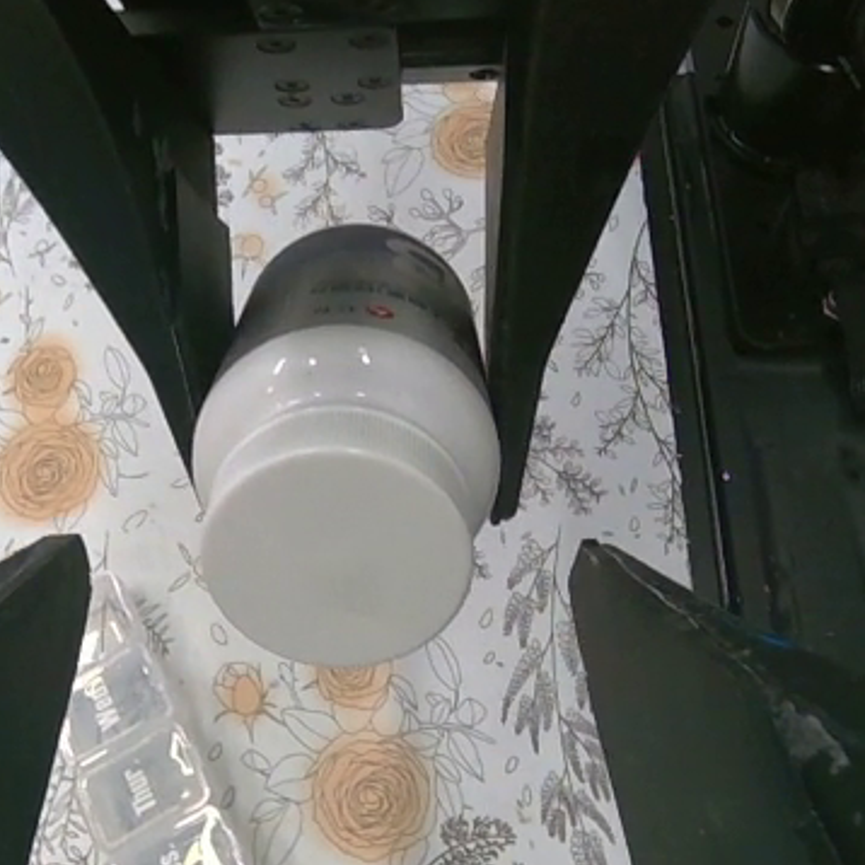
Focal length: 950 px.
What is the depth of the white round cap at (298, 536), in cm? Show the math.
Physical size: about 3.7 cm
Edges: (204, 536), (472, 536)
Size in the image = 472 - 204 = 268 px
Depth = focal length * physical size / size in the image = 950 * 3.7 / 268 = 13.1 cm
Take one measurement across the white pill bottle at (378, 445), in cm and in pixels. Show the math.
Physical size: about 4.8 cm
Edges: (194, 445), (498, 445)
Size in the image = 498 - 194 = 304 px
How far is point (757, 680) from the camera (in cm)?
8.9
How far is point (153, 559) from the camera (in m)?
0.346
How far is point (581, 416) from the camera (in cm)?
34.1
